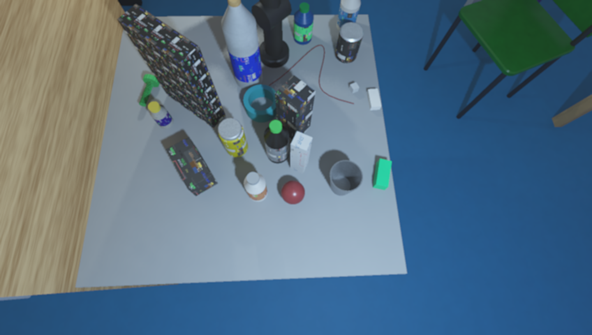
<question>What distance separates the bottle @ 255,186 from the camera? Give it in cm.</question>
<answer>76.1 centimeters</answer>
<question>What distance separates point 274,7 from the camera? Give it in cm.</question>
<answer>81.6 centimeters</answer>
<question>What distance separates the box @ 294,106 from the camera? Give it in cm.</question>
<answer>74.7 centimeters</answer>
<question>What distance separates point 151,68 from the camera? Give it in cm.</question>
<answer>83.0 centimeters</answer>
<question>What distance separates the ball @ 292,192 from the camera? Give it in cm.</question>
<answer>81.1 centimeters</answer>
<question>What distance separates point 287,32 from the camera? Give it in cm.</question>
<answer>106.9 centimeters</answer>
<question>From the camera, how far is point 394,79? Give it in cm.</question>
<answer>195.0 centimeters</answer>
